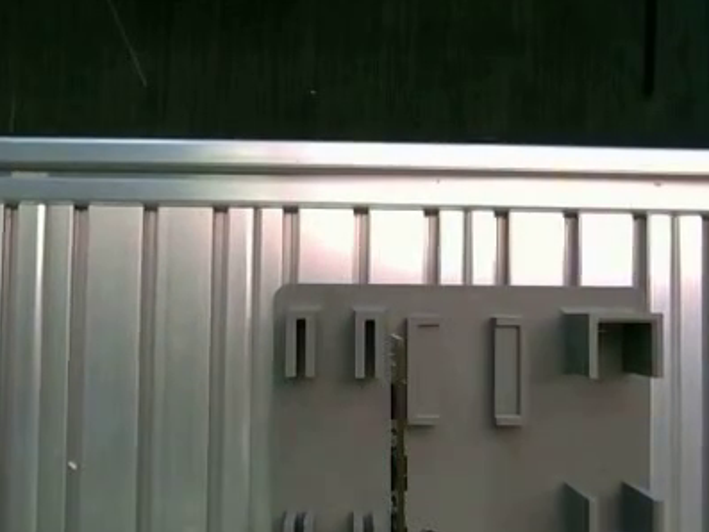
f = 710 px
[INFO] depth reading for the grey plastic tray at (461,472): 38.4cm
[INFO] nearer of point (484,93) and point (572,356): Point (572,356)
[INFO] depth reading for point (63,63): 121.2cm
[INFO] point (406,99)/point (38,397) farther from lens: Point (406,99)
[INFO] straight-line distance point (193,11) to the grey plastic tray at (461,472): 105.2cm
